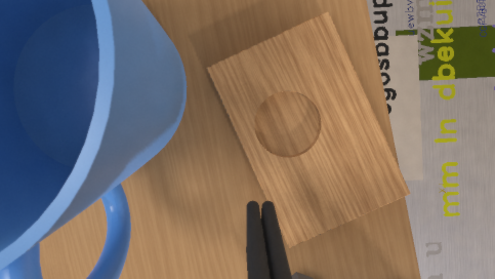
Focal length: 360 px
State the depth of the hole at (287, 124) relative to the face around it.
0.6 centimetres.
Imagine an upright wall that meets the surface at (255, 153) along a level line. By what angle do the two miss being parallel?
90 deg.
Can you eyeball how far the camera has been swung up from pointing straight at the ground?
6 deg.
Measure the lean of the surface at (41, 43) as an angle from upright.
90 deg.
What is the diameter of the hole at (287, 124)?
3.3 centimetres.
